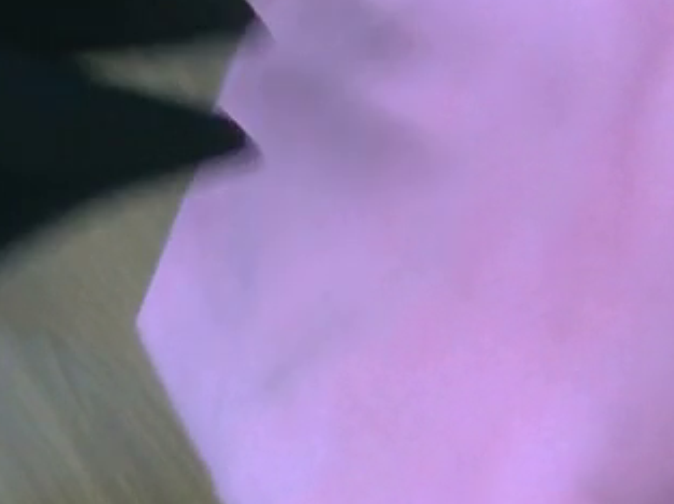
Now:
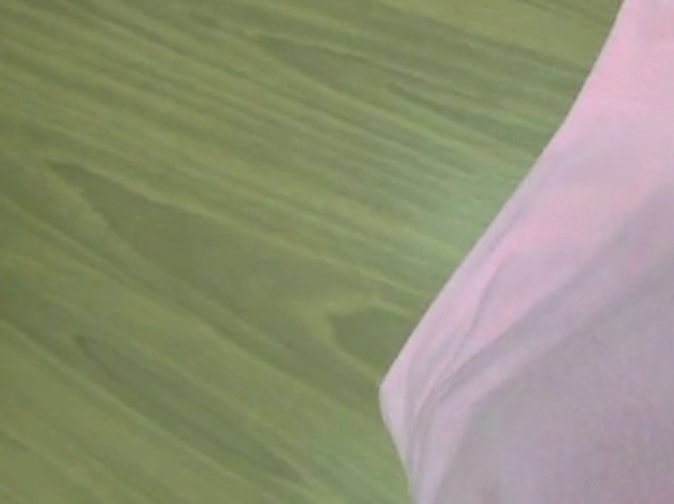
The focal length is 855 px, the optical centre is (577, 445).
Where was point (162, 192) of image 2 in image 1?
out of view
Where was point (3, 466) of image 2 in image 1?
[95, 244]
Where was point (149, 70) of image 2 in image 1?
out of view
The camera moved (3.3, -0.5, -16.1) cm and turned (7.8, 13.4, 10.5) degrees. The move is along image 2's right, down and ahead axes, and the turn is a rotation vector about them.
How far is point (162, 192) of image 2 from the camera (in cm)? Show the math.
Same point in image 1: out of view, so can't triangulate
Depth ~ 39.1 cm
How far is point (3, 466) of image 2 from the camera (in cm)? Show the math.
Same point in image 1: (95, 244)
Lens distortion: too large to triangulate
Depth ~ 44.6 cm
